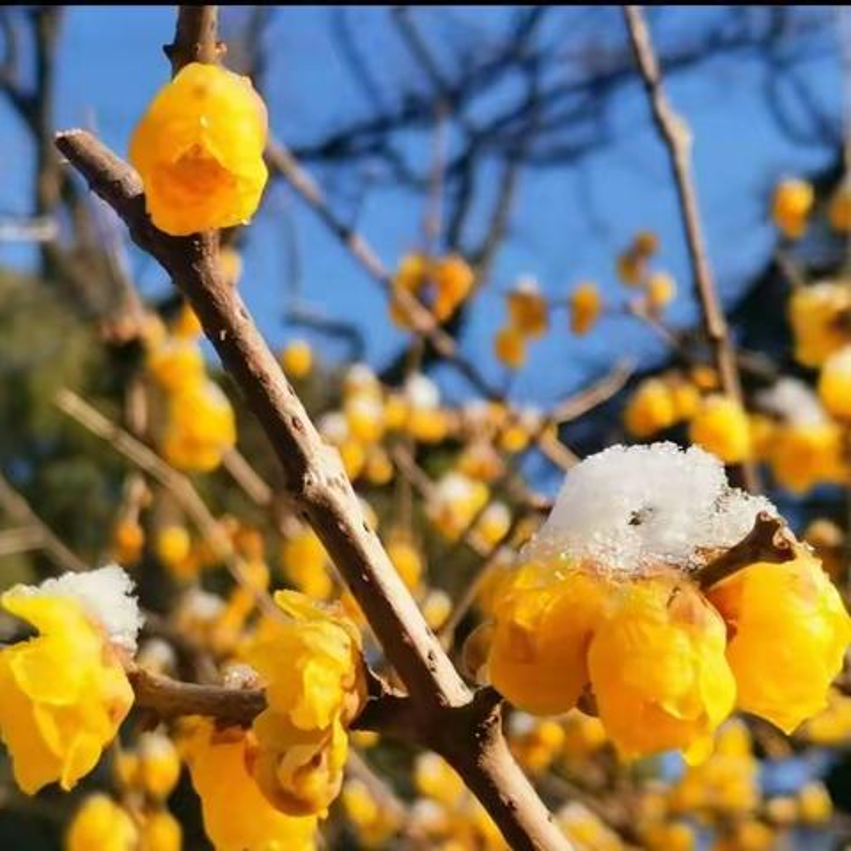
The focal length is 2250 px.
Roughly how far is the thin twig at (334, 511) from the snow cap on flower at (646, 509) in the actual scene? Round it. Approximately 0.04m.
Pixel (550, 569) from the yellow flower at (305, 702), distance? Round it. Approximately 0.03m.
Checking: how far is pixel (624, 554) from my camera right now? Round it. Approximately 0.25m.
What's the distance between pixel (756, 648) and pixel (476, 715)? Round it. Approximately 0.03m.
